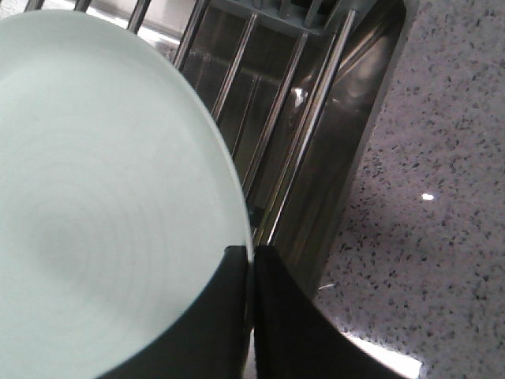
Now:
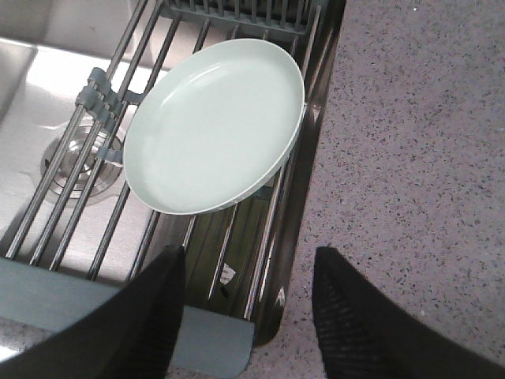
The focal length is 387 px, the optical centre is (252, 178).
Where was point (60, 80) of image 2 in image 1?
out of view
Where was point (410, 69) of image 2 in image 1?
[492, 215]
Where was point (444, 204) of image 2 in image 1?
out of view
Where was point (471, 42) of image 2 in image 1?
out of view
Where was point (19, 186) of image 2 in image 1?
out of view
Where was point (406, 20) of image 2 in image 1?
out of view
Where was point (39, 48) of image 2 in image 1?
out of view
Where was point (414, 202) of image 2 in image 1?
out of view
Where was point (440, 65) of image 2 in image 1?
out of view
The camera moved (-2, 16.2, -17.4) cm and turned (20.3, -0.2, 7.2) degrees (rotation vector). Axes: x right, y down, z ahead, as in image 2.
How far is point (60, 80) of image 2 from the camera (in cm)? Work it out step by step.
In image 1: out of view, so can't triangulate
Depth ≈ 59.0 cm
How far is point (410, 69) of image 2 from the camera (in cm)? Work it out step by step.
In image 1: (492, 215)
Lens distortion: small
With the camera's turn undone = (492, 215) rotated by (-20.3, 0.2, -7.2) degrees = (528, 329)
Parallax in y = 329 - 69 = 260 px
Pixels from centre = 329 - 178 = 151 px
Depth = (focal length * move down - pixels from centre * move ahead) / parallax = (387 * 16.2 - 151 * (-17.4)) / 260 = (6269.4 - (-2627.4)) / 260 = 8896.8 / 260 = 34.2 cm
